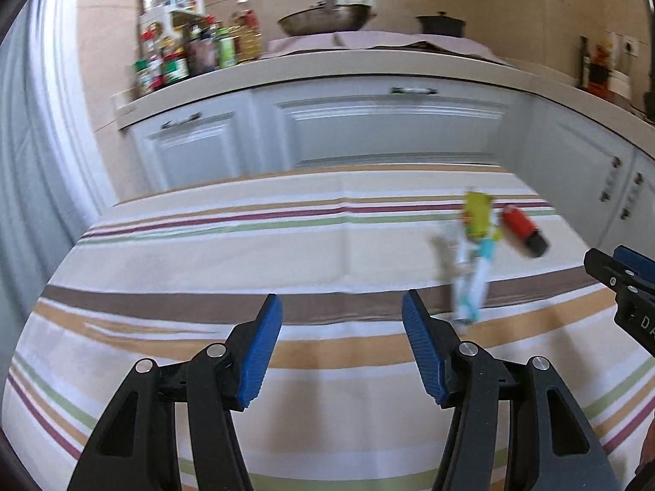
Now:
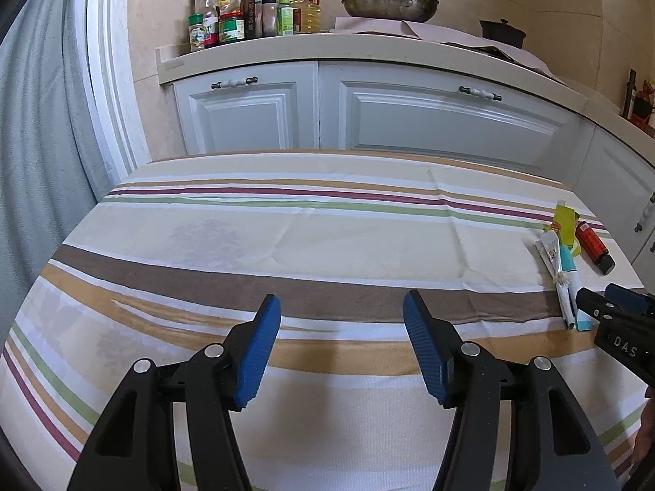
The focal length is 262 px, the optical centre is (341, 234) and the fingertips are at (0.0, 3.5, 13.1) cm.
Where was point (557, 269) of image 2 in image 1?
[456, 260]
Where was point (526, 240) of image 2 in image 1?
[429, 234]
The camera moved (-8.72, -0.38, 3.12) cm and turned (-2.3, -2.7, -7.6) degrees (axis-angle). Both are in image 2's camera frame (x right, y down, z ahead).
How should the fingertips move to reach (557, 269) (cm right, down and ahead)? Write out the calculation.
Same point in image 1: (456, 260)
Lens distortion: too large to triangulate
Depth ≈ 17.0 cm
Right of the camera ≈ 19.0 cm
Down from the camera ≈ 3.1 cm
Offset = (right, down, depth) - fingertips = (19.0, 3.1, 17.0) - (0.0, 3.5, 13.1) = (19.0, -0.4, 3.9) cm
Would the fingertips close on that exact spot? no
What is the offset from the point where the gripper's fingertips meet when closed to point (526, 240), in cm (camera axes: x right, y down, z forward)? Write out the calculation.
Same point in image 1: (429, 234)
Lens distortion: too large to triangulate
Depth ≈ 21.9 cm
Right of the camera ≈ 19.0 cm
Down from the camera ≈ 0.7 cm
Offset = (right, down, depth) - fingertips = (19.0, 0.7, 21.9) - (0.0, 3.5, 13.1) = (19.0, -2.8, 8.8) cm
Would the fingertips close on that exact spot? no
